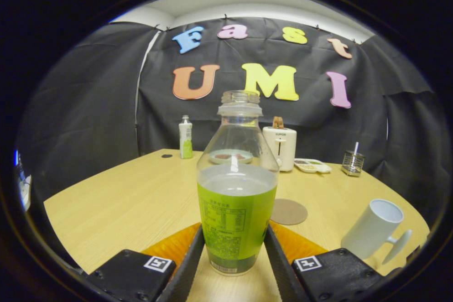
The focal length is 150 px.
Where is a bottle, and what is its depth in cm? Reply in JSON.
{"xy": [236, 164], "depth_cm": 9.4}
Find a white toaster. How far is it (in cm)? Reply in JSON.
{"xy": [281, 137], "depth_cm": 46.7}
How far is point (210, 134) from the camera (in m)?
0.806
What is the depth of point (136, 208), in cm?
23.1
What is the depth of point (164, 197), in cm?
28.9
